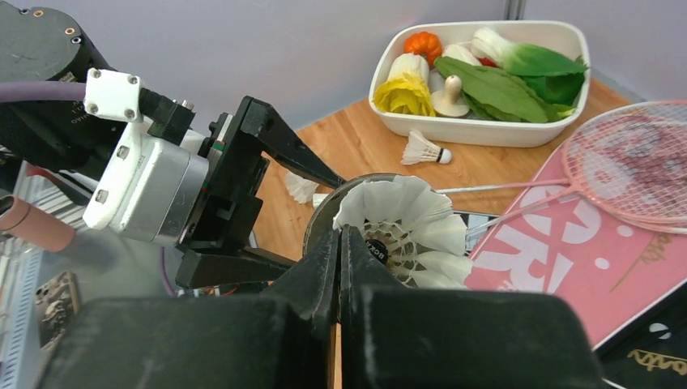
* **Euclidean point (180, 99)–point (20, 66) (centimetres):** 56.5
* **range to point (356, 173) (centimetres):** 66.4
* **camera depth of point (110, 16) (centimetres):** 54.7
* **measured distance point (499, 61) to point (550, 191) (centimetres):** 26.8
